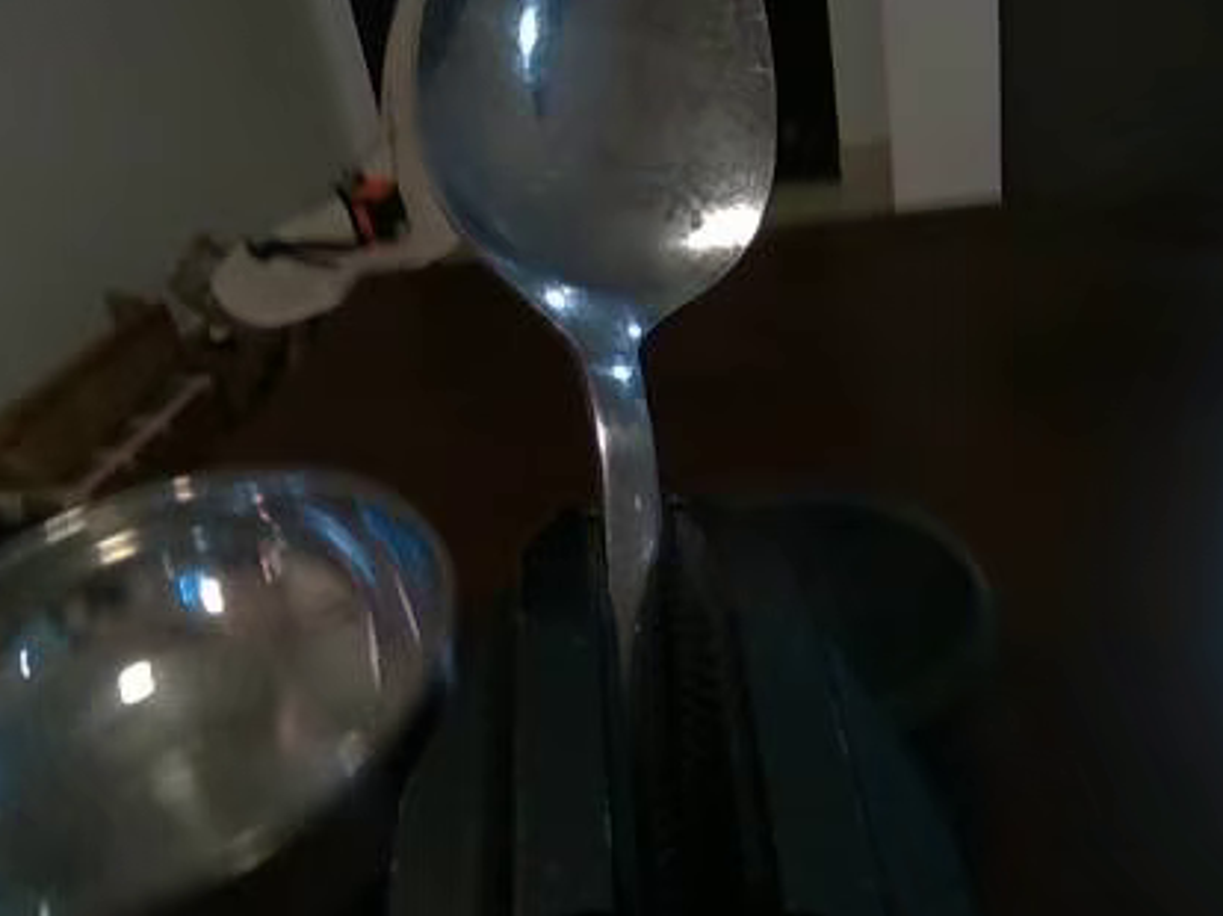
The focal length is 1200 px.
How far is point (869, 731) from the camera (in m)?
0.076
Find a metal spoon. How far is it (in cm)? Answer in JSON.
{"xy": [595, 81], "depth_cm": 12.4}
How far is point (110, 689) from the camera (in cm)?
32.4
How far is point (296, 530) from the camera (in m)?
0.338
